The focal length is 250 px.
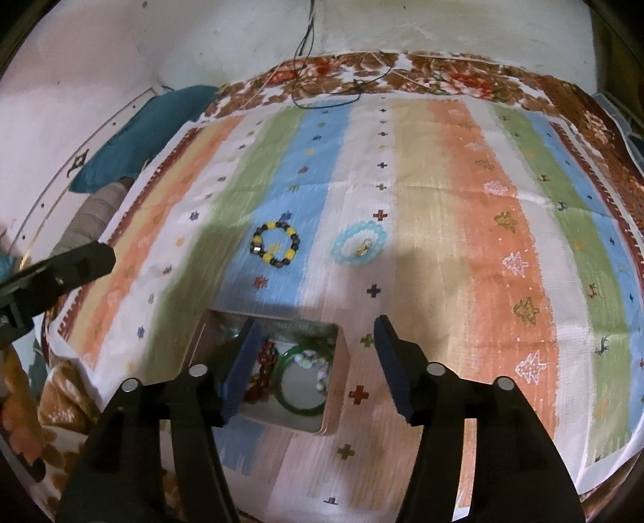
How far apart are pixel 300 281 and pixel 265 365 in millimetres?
109

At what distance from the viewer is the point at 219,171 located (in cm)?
49.4

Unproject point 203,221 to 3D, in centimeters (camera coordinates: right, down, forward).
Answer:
(-21.0, -7.5, 40.4)

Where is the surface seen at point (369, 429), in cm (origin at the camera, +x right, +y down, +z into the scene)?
(4.4, 15.1, 18.5)

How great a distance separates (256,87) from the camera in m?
0.76

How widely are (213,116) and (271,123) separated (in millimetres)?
366

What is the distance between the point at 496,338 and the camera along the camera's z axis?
0.20 metres

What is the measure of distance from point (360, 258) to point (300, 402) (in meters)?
0.18

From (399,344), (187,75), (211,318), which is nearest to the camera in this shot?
(399,344)

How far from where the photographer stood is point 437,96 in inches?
20.26

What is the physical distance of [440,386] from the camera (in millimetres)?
64

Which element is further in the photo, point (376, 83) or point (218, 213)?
point (376, 83)

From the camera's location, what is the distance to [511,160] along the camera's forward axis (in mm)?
340

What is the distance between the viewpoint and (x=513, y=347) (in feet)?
0.63

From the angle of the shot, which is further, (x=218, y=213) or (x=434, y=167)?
(x=218, y=213)

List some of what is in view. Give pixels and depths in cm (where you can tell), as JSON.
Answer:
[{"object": "green bangle", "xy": [302, 382]}, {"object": "open tin box", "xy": [334, 386], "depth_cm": 17.8}]

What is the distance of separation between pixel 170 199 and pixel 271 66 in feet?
2.40

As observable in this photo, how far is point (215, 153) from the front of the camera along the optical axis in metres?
0.56
